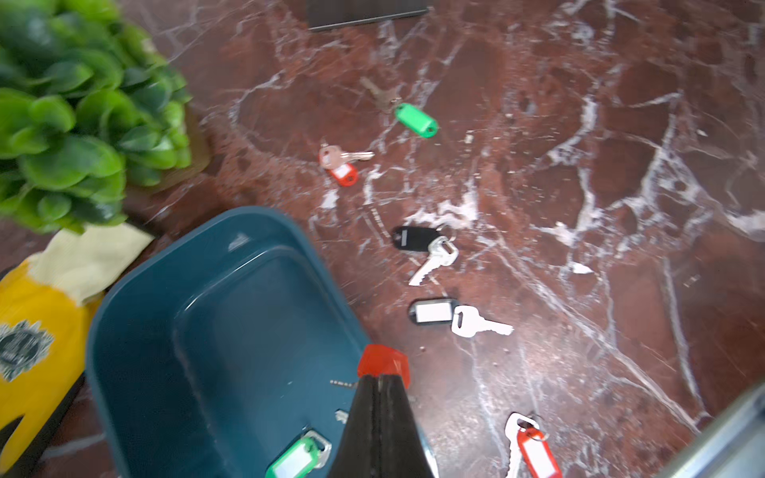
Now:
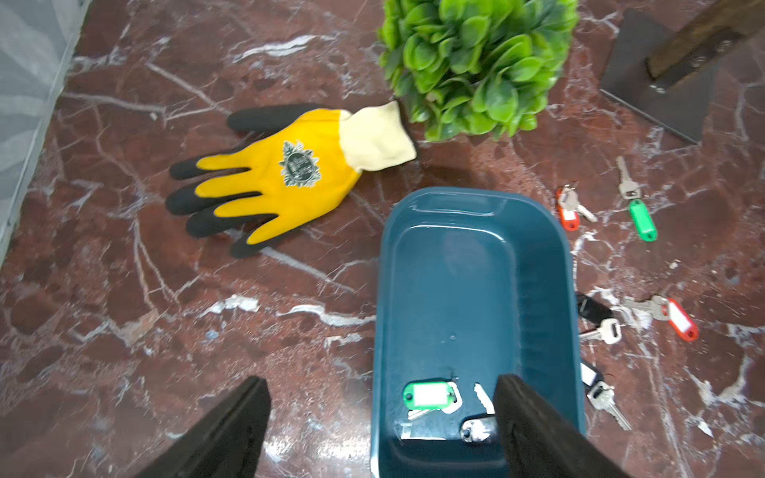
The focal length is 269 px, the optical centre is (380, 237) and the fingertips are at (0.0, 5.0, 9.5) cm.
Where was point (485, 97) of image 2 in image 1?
[64, 165]
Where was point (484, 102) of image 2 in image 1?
[69, 171]
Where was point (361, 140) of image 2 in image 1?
[78, 265]
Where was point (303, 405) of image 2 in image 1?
out of view
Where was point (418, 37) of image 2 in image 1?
out of view
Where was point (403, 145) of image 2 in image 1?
[129, 237]
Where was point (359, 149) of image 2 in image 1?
[79, 277]
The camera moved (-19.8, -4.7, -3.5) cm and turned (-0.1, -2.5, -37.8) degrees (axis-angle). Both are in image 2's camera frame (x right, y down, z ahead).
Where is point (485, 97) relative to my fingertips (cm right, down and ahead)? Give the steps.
Same point in image 1: (64, 165)
Lens distortion: small
Without the rotation = (64, 165) rotated by (0.1, 2.5, 37.8) degrees = (194, 0)
Parallax in x = 194 - 485 = -291 px
Pixels from centre = 194 - 380 = -186 px
Depth = (focal length * move right - pixels from centre * move ahead) / parallax = (269 * (-19.8) - (-186) * (-3.5)) / (-291) = (-5326.2 - 651) / (-291) = -5977.2 / (-291) = 20.5 cm
Right of the camera ≈ 8.0 cm
Down from the camera ≈ -10.0 cm
From the fingertips = (right, down, depth) - fingertips = (8.0, -10.0, 20.5) - (0.0, 5.0, 9.5) = (8.0, -15.0, 11.0) cm
Between the fingers? no
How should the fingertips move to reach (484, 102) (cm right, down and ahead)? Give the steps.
Same point in image 1: (69, 171)
Lens distortion: small
Without the rotation = (69, 171) rotated by (0.1, 2.5, 37.8) degrees = (194, 7)
Parallax in x = 194 - 484 = -290 px
Pixels from centre = 194 - 380 = -186 px
Depth = (focal length * move right - pixels from centre * move ahead) / parallax = (269 * (-19.8) - (-186) * (-3.5)) / (-290) = (-5326.2 - 651) / (-290) = -5977.2 / (-290) = 20.6 cm
Right of the camera ≈ 8.0 cm
Down from the camera ≈ -9.7 cm
From the fingertips = (right, down, depth) - fingertips = (8.0, -9.7, 20.6) - (0.0, 5.0, 9.5) = (8.0, -14.7, 11.1) cm
Between the fingers? no
